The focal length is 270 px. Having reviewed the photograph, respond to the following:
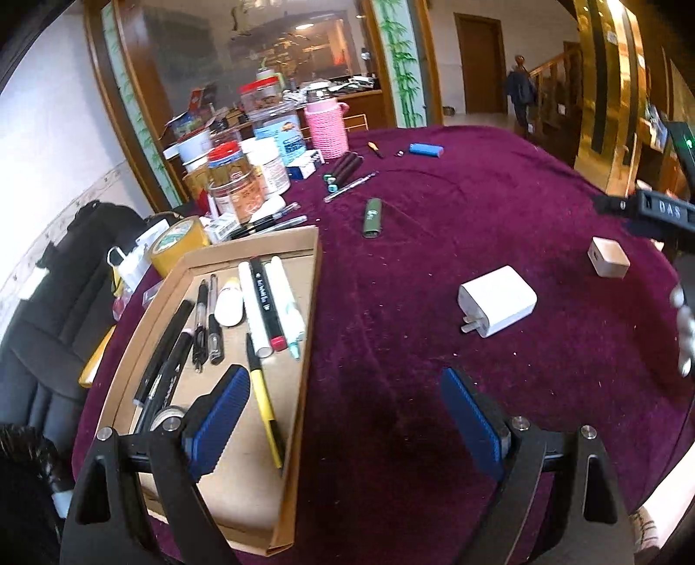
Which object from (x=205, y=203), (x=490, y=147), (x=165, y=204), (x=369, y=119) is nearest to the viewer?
(x=205, y=203)

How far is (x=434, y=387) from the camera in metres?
0.179

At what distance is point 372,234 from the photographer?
0.315 metres

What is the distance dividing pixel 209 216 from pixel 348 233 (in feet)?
0.931

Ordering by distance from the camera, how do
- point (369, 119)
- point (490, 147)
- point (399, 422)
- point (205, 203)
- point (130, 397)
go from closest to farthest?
point (399, 422), point (130, 397), point (205, 203), point (490, 147), point (369, 119)

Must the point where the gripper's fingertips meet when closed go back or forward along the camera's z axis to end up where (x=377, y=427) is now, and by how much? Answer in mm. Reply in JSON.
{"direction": "forward", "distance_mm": 37}

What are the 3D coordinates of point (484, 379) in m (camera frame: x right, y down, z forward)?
(0.104, 0.065, 0.173)

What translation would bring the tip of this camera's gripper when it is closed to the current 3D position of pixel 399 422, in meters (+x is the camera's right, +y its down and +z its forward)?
(0.038, 0.055, 0.036)

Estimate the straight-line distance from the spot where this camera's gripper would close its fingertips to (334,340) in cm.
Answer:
9.5

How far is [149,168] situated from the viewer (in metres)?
1.196

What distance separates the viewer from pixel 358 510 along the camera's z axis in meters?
0.127

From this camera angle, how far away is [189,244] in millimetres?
340

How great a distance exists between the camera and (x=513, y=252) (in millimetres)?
254

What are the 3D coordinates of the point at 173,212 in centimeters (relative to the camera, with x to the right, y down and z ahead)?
(-90.6, -41.9, 114.5)

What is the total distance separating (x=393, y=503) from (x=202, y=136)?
1.945 feet

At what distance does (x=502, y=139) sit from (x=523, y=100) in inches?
103.78

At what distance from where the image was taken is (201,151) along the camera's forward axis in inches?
15.94

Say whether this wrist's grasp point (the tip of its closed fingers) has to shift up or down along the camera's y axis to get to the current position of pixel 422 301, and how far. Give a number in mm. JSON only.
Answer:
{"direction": "up", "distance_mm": 27}

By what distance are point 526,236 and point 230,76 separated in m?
1.527

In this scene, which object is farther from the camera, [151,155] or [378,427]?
[151,155]

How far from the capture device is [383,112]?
106.3 cm

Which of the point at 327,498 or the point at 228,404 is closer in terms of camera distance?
the point at 228,404

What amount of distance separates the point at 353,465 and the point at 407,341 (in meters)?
0.106

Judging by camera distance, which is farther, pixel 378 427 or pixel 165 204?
pixel 165 204

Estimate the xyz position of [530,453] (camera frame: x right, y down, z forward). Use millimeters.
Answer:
(53, 46, 52)

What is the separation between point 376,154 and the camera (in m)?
0.523

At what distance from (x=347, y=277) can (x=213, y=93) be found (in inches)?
58.73
